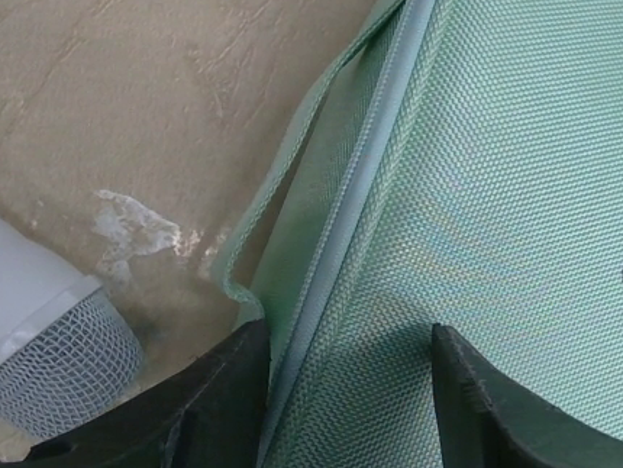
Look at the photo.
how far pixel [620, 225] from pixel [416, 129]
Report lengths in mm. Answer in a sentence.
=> I'd say 70 millimetres.
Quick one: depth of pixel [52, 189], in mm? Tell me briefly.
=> Roughly 210 millimetres from the viewpoint.
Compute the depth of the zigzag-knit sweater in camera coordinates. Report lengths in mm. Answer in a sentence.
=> I can't see the zigzag-knit sweater here.
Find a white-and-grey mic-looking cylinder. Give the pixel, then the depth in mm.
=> [9, 325], 162 millimetres
